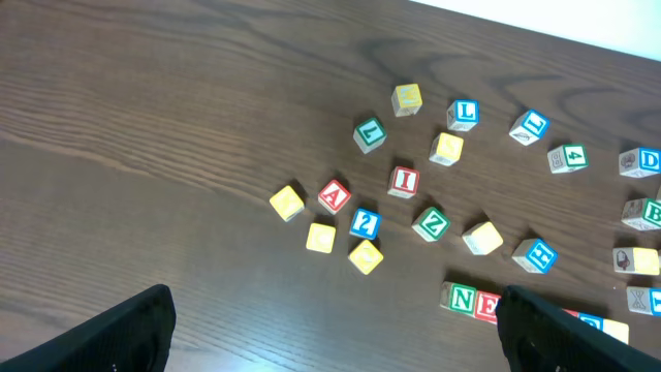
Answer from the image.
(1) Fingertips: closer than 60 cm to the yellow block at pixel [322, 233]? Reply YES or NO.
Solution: YES.
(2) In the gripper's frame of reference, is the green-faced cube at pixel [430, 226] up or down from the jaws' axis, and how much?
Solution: 14.7 cm down.
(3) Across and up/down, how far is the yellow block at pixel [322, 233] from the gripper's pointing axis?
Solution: 1.2 cm left and 15.0 cm down.
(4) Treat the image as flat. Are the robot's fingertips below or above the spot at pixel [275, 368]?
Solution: Above.
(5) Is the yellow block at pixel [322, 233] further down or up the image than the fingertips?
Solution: Up.
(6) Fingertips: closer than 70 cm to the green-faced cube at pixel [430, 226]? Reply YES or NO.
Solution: YES.
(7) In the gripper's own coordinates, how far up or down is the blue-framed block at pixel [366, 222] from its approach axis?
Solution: 14.1 cm down.
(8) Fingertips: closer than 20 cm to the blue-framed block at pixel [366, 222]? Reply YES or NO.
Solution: NO.
